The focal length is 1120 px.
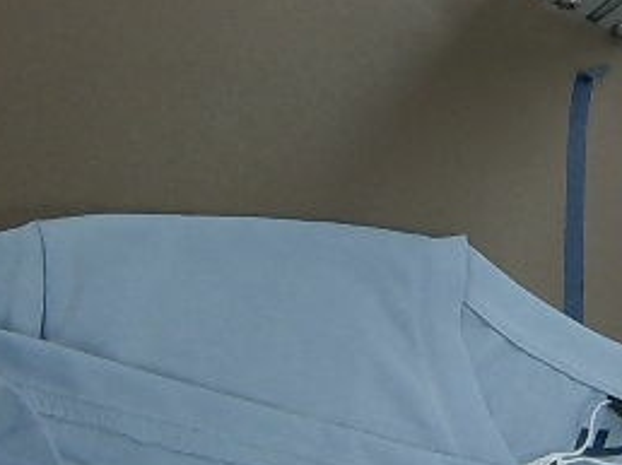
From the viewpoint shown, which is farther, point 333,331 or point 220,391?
point 333,331

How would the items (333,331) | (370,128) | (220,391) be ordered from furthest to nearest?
(370,128)
(333,331)
(220,391)

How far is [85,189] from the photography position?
1.171ft

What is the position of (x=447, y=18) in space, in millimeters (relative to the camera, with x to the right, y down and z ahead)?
(57, -90, 465)

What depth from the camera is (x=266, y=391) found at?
0.361 metres

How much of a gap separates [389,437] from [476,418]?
1.50 inches

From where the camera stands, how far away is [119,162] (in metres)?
0.366

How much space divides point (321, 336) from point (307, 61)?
107 mm

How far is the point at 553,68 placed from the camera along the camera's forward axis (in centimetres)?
48.6

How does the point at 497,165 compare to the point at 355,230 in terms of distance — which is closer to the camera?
the point at 355,230

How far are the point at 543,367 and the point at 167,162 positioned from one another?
0.530 ft

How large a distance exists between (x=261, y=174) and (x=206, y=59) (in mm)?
46

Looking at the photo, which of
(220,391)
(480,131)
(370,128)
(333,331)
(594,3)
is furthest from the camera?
(594,3)

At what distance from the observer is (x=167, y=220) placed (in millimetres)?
366

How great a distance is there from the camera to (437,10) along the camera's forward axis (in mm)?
463

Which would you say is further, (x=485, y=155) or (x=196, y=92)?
(x=485, y=155)

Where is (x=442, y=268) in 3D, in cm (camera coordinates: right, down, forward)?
(4.9, 1.3, 41.5)

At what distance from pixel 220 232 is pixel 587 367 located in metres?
0.158

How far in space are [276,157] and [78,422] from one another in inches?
4.70

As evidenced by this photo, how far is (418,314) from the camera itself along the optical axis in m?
0.402

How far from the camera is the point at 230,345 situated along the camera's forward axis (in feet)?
1.186

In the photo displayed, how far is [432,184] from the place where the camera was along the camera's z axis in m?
0.428

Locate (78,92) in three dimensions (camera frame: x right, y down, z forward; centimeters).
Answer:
(-7.6, -4.6, 36.8)
